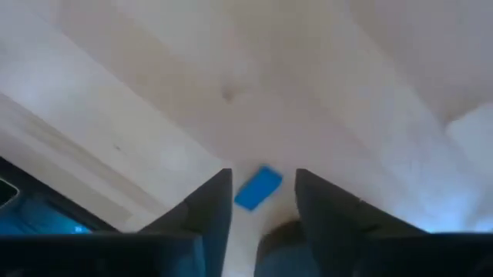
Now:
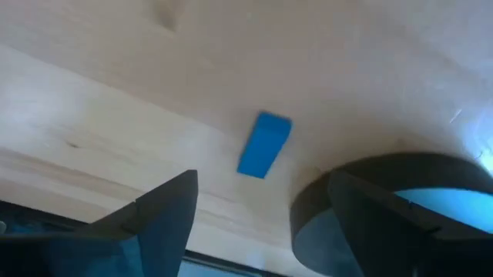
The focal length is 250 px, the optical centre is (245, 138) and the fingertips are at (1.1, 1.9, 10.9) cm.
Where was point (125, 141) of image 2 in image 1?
[159, 156]
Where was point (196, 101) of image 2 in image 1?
[222, 144]
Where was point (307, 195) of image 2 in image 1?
[278, 232]
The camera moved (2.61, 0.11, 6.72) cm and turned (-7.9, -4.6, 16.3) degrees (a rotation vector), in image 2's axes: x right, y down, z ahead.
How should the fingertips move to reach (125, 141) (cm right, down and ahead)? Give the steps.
Same point in image 1: (159, 156)
Lens distortion: small
Corrected for the turn = (159, 156) rotated by (7.9, 4.6, -16.3) degrees = (185, 142)
Disparity in x = 185 − 125 = 60 px
Pixels from centre = 185 − 245 = -60 px
Depth = (focal length × move right − pixels from centre × move ahead) ÷ disparity = (250 × 2.61 − (-60) × 6.72) ÷ 60 = (652.5 − (-403.2)) ÷ 60 = 1055.7 ÷ 60 = 17.6 cm
Right of the camera = (x − centre x) × depth ÷ focal length = (125 − 245) × 17.6 ÷ 250 = -8.4 cm
Down from the camera = (y − centre y) × depth ÷ focal length = (141 − 138) × 17.6 ÷ 250 = 0.2 cm
From the fingertips = (right, down, depth) − fingertips = (-8.4, 0.2, 17.6) − (1.1, 1.9, 10.9) = (-9.5, -1.7, 6.7) cm
If I closed now, would that point be between the fingertips? no
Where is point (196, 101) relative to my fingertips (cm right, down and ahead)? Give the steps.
Same point in image 1: (222, 144)
Lens distortion: small
Corrected for the turn = (222, 144) rotated by (7.9, 4.6, -16.3) degrees = (240, 113)
Disparity in x = 240 − 196 = 44 px
Pixels from centre = 240 − 245 = -5 px
Depth = (focal length × move right − pixels from centre × move ahead) ÷ disparity = (250 × 2.61 − (-5) × 6.72) ÷ 44 = (652.5 − (-33.6)) ÷ 44 = 686.1 ÷ 44 = 15.6 cm
Right of the camera = (x − centre x) × depth ÷ focal length = (196 − 245) × 15.6 ÷ 250 = -3.1 cm
Down from the camera = (y − centre y) × depth ÷ focal length = (101 − 138) × 15.6 ÷ 250 = -2.3 cm
From the fingertips = (right, down, depth) − fingertips = (-3.1, -2.3, 15.6) − (1.1, 1.9, 10.9) = (-4.2, -4.2, 4.7) cm
If I closed now, would that point be between the fingertips? no
